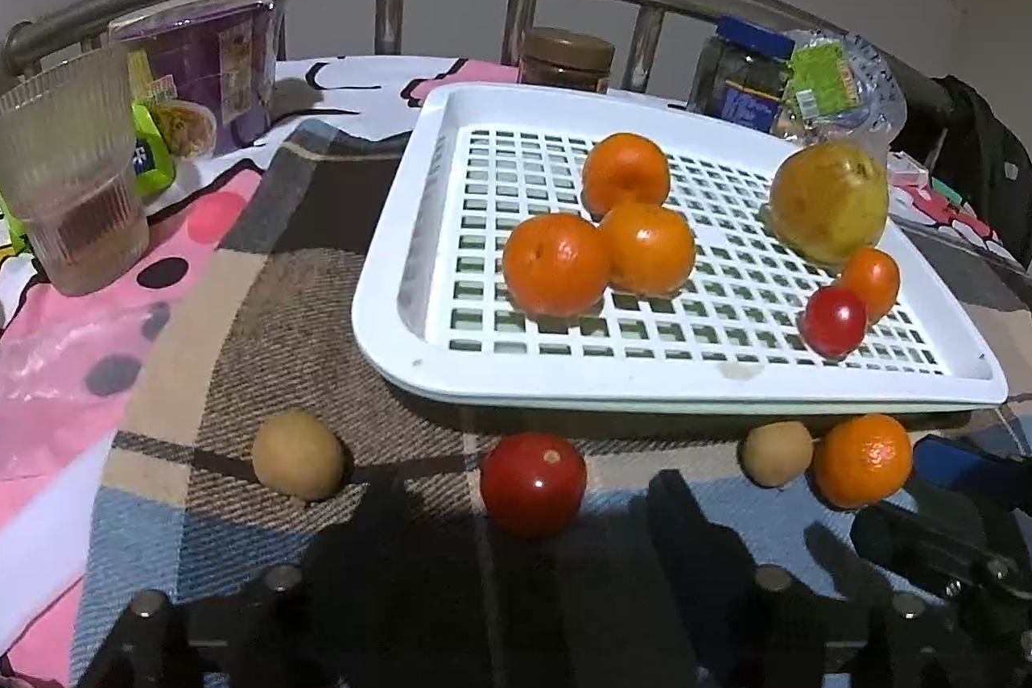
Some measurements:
the depth move for the white plastic grid tray at pixel (490,159) to reach the round red tomato at pixel (534,474), relative to the camera, is closer
Vertical direction of the round red tomato at pixel (534,474) from the white plastic grid tray at pixel (490,159) in the frame: down
